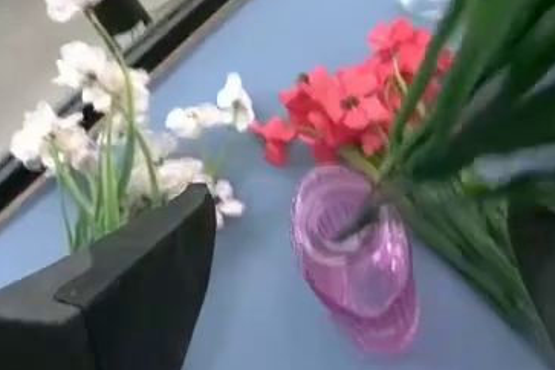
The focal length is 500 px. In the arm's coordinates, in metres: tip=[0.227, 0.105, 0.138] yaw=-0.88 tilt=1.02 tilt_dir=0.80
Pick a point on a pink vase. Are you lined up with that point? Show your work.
Pink vase: pixel (357, 269)
Going straight down, the gripper lands at: (394, 331)
Offset right in the picture ≈ -0.010 m
Offset up in the picture ≈ 0.015 m
Picture right, in the arm's axes = (cos(yaw), sin(yaw)) = (cos(-0.88), sin(-0.88)) = (0.637, -0.771)
Picture up, in the arm's axes = (-sin(yaw), cos(yaw)) = (0.771, 0.637)
Move = offset right · picture right + offset up · picture up = -0.010 · (0.637, -0.771) + 0.015 · (0.771, 0.637) = (0.005, 0.017) m
Target = tip + move = (0.227, 0.105) + (0.005, 0.017) = (0.232, 0.122) m
Distance to move = √(0.005² + 0.017²) = 0.018 m
Lined up (within 0.02 m)? 0.018 < 0.02, so yes
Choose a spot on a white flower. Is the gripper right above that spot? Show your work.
White flower: pixel (234, 101)
Going straight down, the gripper lands at: (394, 331)
Offset right in the picture ≈ -0.091 m
Offset up in the picture ≈ 0.155 m
Picture right, in the arm's axes = (cos(yaw), sin(yaw)) = (cos(-0.88), sin(-0.88)) = (0.637, -0.771)
Picture up, in the arm's axes = (-sin(yaw), cos(yaw)) = (0.771, 0.637)
Move = offset right · picture right + offset up · picture up = -0.091 · (0.637, -0.771) + 0.155 · (0.771, 0.637) = (0.062, 0.169) m
Target = tip + move = (0.227, 0.105) + (0.062, 0.169) = (0.289, 0.274) m
Distance to move = √(0.062² + 0.169²) = 0.180 m
Lined up (within 0.02 m)? 0.180 ≥ 0.02, so no
